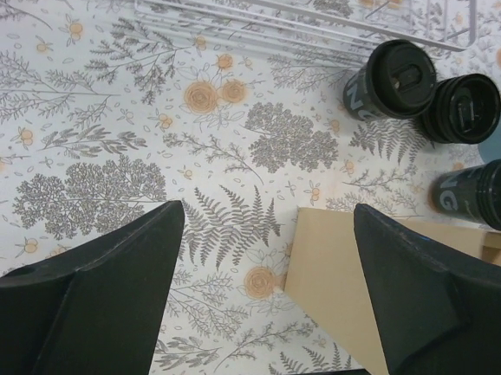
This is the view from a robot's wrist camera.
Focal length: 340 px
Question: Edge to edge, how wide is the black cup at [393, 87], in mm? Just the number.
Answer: 99

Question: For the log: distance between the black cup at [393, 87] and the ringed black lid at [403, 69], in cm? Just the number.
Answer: 3.0

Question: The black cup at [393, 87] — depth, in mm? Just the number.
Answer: 356

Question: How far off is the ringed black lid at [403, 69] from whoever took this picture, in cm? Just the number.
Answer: 36.9

